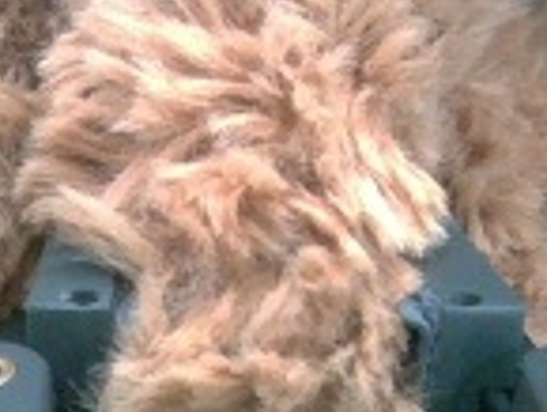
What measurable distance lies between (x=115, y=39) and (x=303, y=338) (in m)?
0.037

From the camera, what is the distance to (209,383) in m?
0.073

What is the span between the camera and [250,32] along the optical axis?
8.7 cm

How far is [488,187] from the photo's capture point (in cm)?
10.5

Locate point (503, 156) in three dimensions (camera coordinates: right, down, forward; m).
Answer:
(0.028, -0.006, 0.105)

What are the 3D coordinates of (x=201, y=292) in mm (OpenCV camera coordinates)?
(-7, 8, 79)

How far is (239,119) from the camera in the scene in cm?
8.3

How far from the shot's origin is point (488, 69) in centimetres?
10.3

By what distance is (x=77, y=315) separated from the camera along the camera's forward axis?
0.077m

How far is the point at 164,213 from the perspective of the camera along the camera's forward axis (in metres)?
0.080

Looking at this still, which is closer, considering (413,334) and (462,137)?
(413,334)

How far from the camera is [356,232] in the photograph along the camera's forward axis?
0.080 m

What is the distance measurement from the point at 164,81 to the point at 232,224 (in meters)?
0.017

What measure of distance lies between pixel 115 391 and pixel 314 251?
0.023 meters

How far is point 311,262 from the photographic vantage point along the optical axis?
0.077 meters

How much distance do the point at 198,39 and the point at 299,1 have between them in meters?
0.012

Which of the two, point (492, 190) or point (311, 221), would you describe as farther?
point (492, 190)

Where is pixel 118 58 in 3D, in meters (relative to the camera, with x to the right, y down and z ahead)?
(-0.016, -0.015, 0.086)
